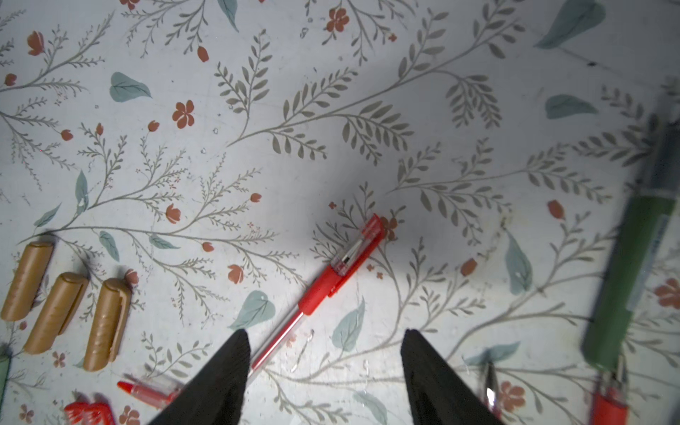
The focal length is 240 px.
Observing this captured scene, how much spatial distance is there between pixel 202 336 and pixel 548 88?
0.239 m

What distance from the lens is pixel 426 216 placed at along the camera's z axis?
0.431 ft

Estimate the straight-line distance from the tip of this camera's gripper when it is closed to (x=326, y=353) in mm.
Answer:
56

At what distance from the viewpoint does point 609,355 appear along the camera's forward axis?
0.114 metres

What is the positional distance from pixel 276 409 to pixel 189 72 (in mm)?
204

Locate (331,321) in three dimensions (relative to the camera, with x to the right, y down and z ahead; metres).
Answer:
(0.001, 0.062, 0.141)

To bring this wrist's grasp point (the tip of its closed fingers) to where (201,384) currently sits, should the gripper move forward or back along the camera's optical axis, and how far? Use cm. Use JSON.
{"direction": "back", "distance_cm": 3.6}

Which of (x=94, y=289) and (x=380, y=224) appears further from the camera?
(x=94, y=289)

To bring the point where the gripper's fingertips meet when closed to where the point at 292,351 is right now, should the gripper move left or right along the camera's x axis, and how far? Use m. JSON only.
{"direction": "left", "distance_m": 0.024}

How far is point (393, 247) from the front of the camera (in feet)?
0.441

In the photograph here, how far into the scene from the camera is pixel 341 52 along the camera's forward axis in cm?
13.6

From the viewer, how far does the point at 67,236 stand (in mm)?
169

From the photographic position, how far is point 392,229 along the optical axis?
0.135 meters

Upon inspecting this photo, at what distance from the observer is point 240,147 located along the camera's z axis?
0.482ft

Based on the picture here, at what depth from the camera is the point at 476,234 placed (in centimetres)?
12.8

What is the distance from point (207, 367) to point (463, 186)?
13.3 cm

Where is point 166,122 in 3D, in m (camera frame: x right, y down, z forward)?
(-0.106, -0.052, 0.154)

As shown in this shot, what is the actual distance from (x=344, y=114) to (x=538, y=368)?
0.165m

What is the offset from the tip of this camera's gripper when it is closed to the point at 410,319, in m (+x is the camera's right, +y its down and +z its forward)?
(0.045, 0.008, 0.039)

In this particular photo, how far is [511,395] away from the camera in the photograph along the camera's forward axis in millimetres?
128

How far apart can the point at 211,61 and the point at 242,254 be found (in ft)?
0.374

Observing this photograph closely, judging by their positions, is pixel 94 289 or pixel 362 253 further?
pixel 94 289

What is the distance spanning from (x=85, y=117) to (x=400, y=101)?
8.25 inches

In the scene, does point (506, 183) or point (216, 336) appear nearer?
point (506, 183)

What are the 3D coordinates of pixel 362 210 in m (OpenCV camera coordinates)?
(0.019, 0.001, 0.137)
